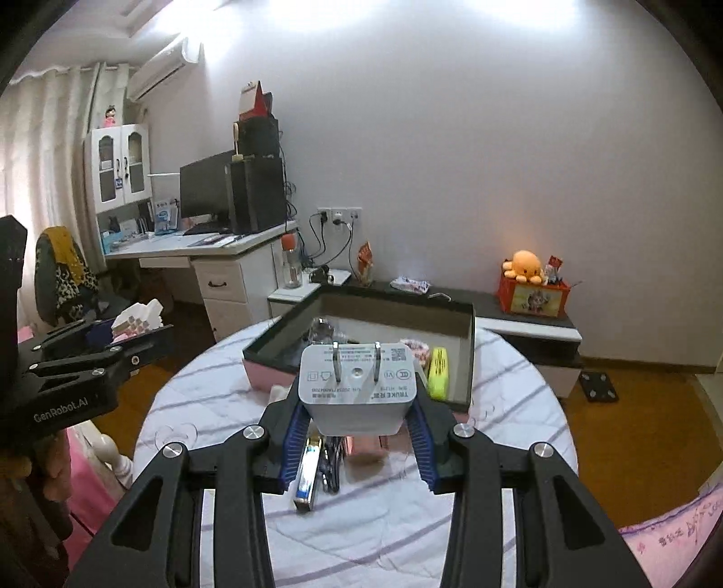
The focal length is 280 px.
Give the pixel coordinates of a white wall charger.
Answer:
(357,384)

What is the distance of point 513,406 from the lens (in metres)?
0.291

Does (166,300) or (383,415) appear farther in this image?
(166,300)

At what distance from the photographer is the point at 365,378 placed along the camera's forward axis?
0.098 metres

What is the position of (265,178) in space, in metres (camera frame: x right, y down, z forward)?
(-0.433, -0.624, 1.172)

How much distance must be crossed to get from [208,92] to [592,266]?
250.9 cm

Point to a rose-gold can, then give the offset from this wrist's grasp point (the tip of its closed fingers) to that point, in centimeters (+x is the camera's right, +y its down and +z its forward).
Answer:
(365,445), offset (0.7, 8.3, 9.8)

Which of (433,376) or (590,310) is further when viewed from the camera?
(590,310)

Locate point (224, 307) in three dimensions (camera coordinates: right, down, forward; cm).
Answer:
(-60.3, -1.0, 118.3)

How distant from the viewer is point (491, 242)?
1.203 meters

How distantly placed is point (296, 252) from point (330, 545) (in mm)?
1229

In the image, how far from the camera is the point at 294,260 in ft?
4.196

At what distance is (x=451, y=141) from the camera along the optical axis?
3.446ft

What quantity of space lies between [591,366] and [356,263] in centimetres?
156.9

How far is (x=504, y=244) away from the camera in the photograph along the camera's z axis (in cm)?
118.6

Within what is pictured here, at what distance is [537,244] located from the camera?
1.125m

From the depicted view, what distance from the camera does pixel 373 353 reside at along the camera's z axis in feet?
0.344

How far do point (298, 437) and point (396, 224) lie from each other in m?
1.327

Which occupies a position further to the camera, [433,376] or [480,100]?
[480,100]
